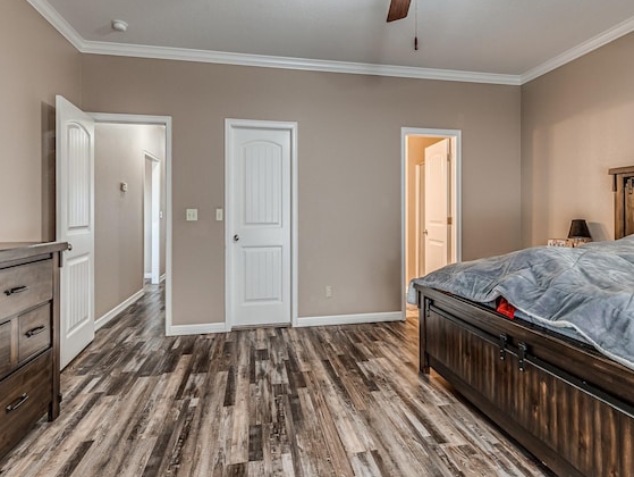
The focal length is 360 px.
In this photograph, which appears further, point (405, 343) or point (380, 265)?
point (380, 265)

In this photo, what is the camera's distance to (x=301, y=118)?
3720 mm

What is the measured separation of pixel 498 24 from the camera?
3.08 meters

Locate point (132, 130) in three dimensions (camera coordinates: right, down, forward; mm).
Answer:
(-2446, -1428, 4711)

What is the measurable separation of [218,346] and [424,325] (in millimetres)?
1789

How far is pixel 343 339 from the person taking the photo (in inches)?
132

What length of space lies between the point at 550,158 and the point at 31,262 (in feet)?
15.0

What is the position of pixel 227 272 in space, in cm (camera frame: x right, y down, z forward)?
(-90, 34, 355)

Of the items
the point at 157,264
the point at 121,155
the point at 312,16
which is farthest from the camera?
the point at 157,264

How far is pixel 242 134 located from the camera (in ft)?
12.0

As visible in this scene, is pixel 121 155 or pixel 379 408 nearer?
pixel 379 408

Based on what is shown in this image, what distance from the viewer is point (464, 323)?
207cm

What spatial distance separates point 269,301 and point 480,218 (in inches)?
102

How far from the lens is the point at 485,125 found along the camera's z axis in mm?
4179

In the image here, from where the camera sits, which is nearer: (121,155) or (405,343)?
(405,343)

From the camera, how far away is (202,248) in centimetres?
350

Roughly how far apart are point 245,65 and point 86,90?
1.49m

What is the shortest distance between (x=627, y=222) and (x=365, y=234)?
2.23 m

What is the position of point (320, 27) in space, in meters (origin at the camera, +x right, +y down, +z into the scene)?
(0.03, -1.77, 3.06)

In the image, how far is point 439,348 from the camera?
2.35 meters

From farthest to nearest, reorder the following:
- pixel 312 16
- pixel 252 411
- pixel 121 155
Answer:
pixel 121 155 > pixel 312 16 > pixel 252 411

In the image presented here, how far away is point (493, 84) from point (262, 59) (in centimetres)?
264

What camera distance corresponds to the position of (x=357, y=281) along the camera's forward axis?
387cm
